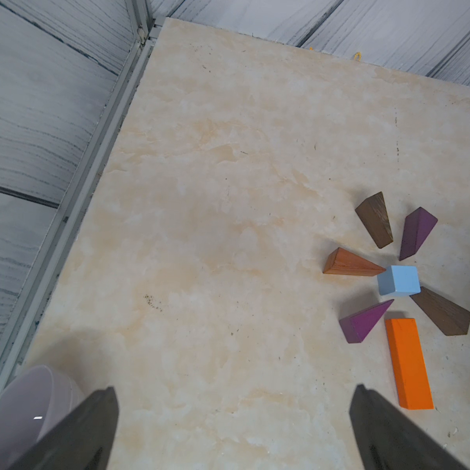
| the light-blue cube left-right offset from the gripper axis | 19.5 cm right |
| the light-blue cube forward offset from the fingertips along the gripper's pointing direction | 19.0 cm |
